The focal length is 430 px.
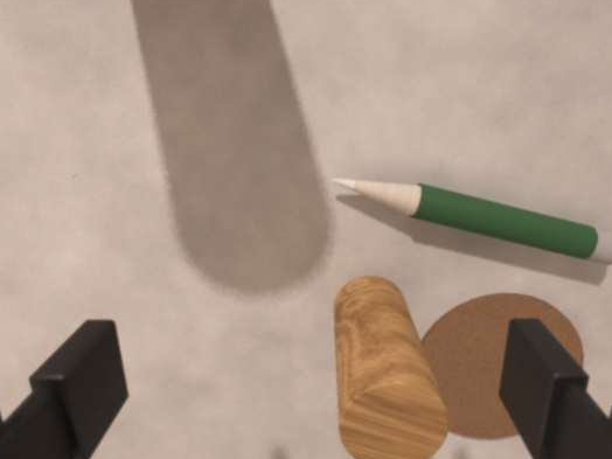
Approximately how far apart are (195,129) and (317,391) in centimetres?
16.5

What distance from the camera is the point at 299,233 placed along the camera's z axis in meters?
0.225

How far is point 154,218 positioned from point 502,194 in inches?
7.09

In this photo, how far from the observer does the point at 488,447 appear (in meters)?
0.268

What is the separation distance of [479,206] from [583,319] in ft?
0.337

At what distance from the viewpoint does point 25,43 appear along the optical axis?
20.0cm

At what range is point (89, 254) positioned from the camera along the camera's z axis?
0.234 m

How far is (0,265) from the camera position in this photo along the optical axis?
238 millimetres

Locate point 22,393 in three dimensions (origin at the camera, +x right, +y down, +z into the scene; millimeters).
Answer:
(-168, 97, 265)

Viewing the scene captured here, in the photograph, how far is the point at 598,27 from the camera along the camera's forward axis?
0.187m

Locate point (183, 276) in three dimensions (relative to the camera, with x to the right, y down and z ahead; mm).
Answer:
(-66, 25, 236)

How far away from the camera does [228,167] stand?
0.215 m

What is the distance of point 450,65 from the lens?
0.639 feet

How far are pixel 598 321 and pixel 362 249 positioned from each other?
143mm

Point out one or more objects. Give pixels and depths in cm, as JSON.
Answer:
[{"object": "marker", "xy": [494, 220], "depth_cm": 20.1}, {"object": "coaster", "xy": [479, 355], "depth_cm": 24.2}, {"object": "cylinder", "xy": [384, 378], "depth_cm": 15.2}]
